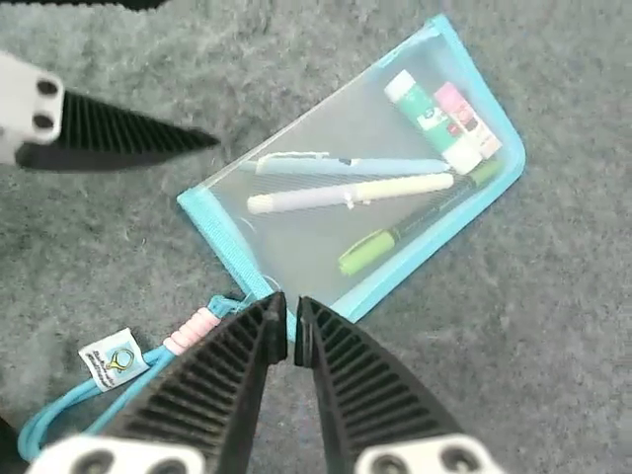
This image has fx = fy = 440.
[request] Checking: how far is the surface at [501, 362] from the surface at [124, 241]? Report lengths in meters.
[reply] ~0.263 m
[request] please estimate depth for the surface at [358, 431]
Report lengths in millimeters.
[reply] ~84 mm
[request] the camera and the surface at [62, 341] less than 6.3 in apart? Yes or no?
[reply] no
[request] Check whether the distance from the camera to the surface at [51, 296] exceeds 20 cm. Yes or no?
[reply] yes
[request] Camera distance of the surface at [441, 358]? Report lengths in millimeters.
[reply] ~304 mm
